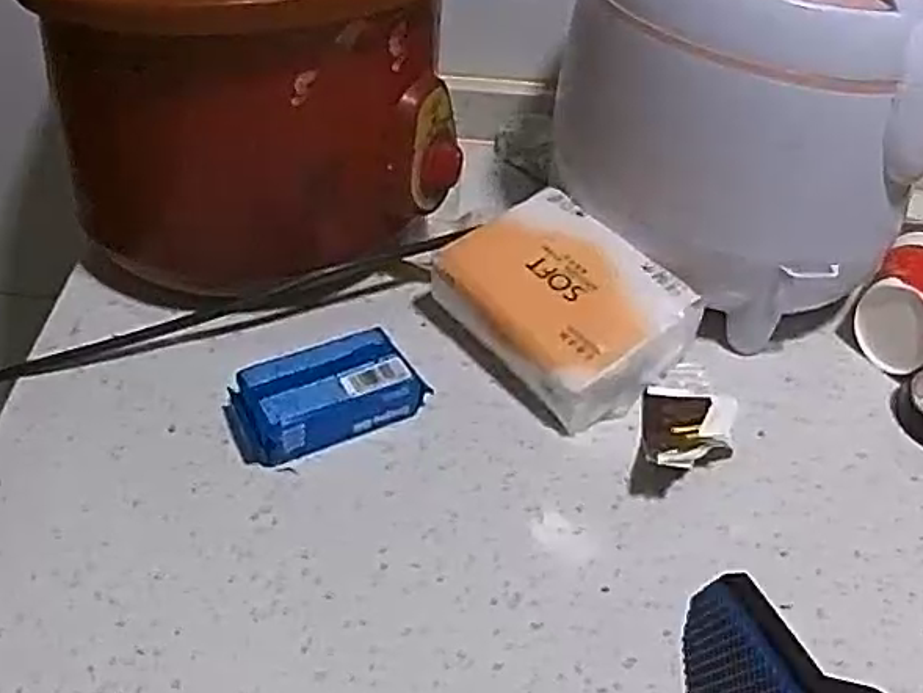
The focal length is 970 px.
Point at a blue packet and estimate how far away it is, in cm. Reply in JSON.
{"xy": [325, 394], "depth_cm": 42.8}
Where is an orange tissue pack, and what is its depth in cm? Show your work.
Location: (564, 308)
Edge pixels: (487, 223), (647, 380)
Size in the image = sqrt((647 - 487)^2 + (380 - 223)^2) = 224 px
Physical size ≈ 11.2 cm
Distance = focal length * physical size / size in the image = 970 * 11.2 / 224 = 48.5 cm
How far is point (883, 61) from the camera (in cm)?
37.7
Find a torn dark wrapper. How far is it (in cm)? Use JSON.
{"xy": [682, 425], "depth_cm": 44.3}
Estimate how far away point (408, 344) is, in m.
0.492
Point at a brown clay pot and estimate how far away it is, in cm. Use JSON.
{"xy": [243, 72], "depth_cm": 41.0}
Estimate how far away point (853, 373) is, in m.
0.474
